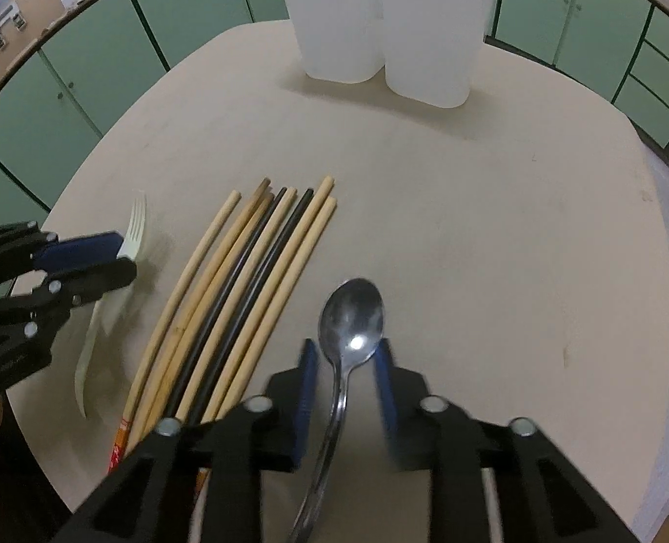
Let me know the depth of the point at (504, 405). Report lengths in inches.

About 4.4 inches.

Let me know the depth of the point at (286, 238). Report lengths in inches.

About 6.3 inches.

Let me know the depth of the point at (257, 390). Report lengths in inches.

About 5.1 inches.

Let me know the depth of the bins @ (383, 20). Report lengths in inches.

About 5.7 inches.

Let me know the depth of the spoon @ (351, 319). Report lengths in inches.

About 5.1 inches.

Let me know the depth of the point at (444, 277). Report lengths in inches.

About 5.5 inches.

